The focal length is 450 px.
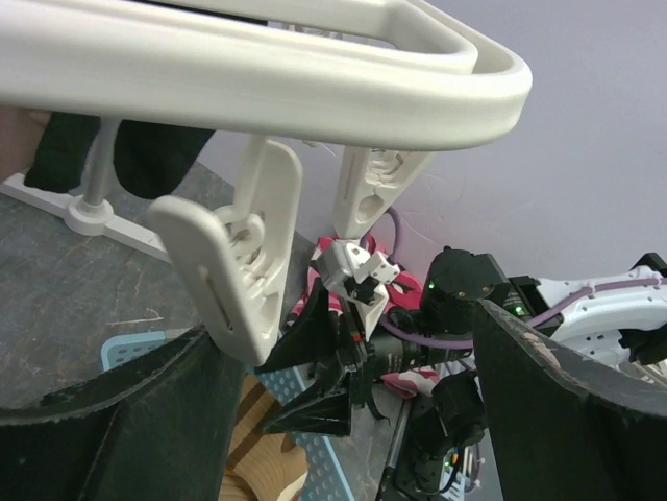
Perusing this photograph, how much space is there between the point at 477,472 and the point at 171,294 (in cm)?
53.9

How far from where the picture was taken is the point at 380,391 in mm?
717

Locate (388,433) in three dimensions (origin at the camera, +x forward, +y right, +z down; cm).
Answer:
(66.8, 8.3, 27.4)

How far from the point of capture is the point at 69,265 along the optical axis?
2.001 feet

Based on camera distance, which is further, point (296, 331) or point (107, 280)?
point (107, 280)

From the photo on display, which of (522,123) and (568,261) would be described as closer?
(522,123)

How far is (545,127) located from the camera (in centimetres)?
70.5

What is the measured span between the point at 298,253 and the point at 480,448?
0.470 m

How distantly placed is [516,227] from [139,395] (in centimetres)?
80.9

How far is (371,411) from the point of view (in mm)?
681

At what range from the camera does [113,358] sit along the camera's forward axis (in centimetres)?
48.2

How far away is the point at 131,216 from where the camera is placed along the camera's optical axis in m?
0.724

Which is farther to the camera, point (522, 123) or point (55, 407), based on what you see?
point (522, 123)

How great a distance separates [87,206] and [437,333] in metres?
0.519

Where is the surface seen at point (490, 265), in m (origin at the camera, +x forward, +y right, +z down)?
(0.378, 0.135, 0.013)

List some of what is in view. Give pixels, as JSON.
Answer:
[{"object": "white clip", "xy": [229, 262]}]

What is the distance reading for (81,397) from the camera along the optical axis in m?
0.078

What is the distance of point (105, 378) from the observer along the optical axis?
8.8 centimetres
